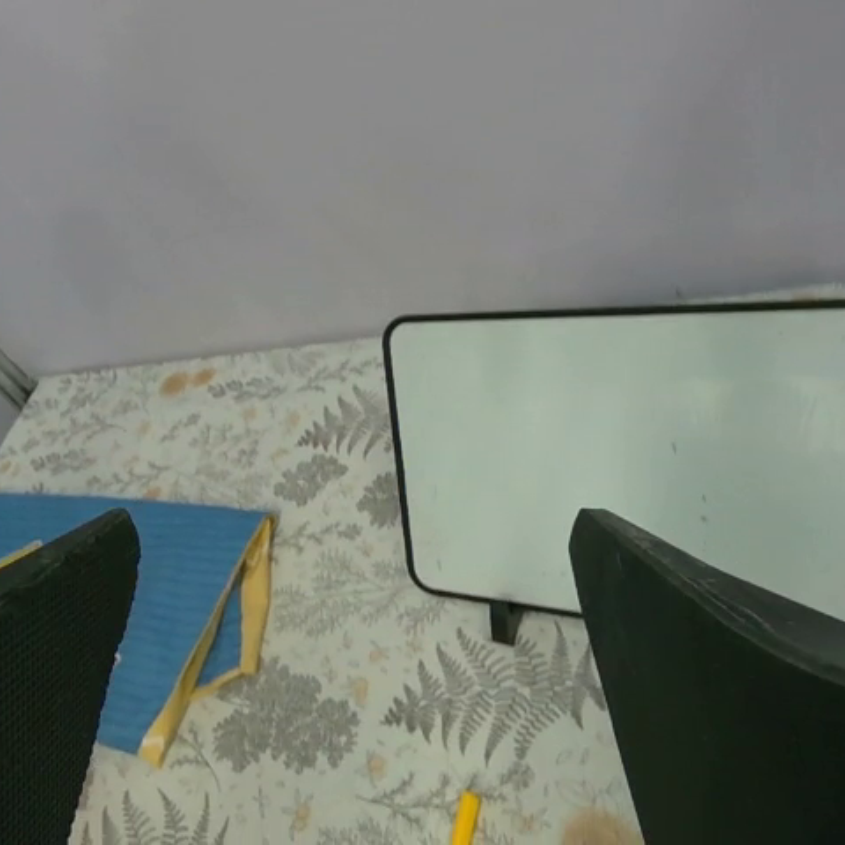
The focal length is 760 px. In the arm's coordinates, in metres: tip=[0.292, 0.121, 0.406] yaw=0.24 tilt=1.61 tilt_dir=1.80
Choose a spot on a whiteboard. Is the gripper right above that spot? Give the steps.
Whiteboard: at (692, 418)
Where the gripper would land: below the picture
Gap right in the picture: about 0.106 m
Gap up in the picture: about 0.214 m
Picture right, in the arm's axes = (cos(yaw), sin(yaw)) = (cos(0.24), sin(0.24)) = (0.971, 0.238)
Picture up, in the arm's axes = (-sin(yaw), cos(yaw)) = (-0.238, 0.971)
Move = gap right * picture right + gap up * picture up = 0.106 * (0.971, 0.238) + 0.214 * (-0.238, 0.971) = (0.052, 0.233) m
Goal = tip + move = (0.292, 0.121) + (0.052, 0.233) = (0.344, 0.354) m
Distance to move = sqrt(0.052^2 + 0.233^2) = 0.239 m
Lined up (within 0.02 m)? 0.239 >= 0.02, so no
